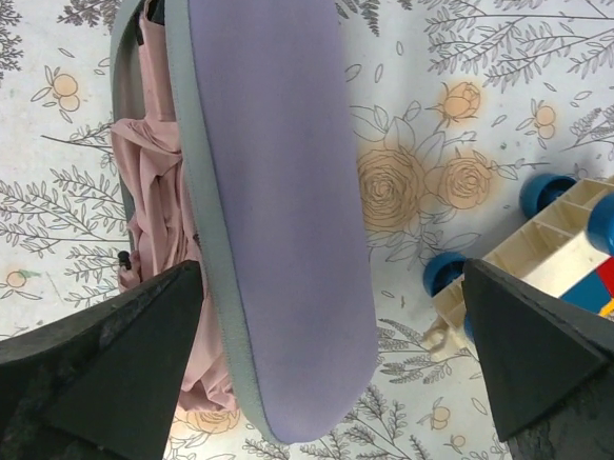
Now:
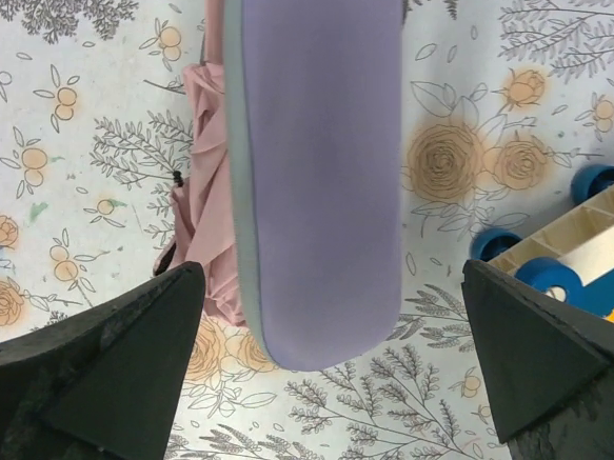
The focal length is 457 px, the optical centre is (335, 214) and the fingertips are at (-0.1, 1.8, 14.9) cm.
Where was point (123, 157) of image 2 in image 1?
[29, 222]
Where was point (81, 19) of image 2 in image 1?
out of view
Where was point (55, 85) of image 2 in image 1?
out of view
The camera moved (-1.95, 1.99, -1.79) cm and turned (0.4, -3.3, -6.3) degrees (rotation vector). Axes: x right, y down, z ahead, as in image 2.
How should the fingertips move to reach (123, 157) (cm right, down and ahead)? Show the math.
In image 1: (29, 222)
Lens distortion: small
Corrected for the turn = (29, 222) rotated by (-0.4, 3.3, 6.3) degrees = (66, 194)
Parallax in x = 66 - 123 = -57 px
Pixels from centre = 66 - 335 = -269 px
Depth = (focal length * move right - pixels from centre * move ahead) / parallax = (457 * (-1.95) - (-269) * (-1.79)) / (-57) = (-891.15 - 481.51) / (-57) = -1372.66 / (-57) = 24.1 cm
Right of the camera = (x - centre x) * depth / focal length = (123 - 335) * 24.1 / 457 = -11.2 cm
Down from the camera = (y - centre y) * depth / focal length = (157 - 214) * 24.1 / 457 = -3.0 cm
From the fingertips = (right, down, depth) - fingertips = (-11.2, -3.0, 24.1) - (-0.1, 1.8, 14.9) = (-11.1, -4.8, 9.2) cm
Is that point where the fingertips would close? no
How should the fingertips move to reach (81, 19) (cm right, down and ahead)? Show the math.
In image 1: out of view, so can't triangulate
Depth by eye: about 22.3 cm
Right of the camera: about -12.5 cm
Down from the camera: about -9.7 cm
From the fingertips = (right, down, depth) - fingertips = (-12.5, -9.7, 22.3) - (-0.1, 1.8, 14.9) = (-12.4, -11.5, 7.4) cm
Is that point where the fingertips would close? no
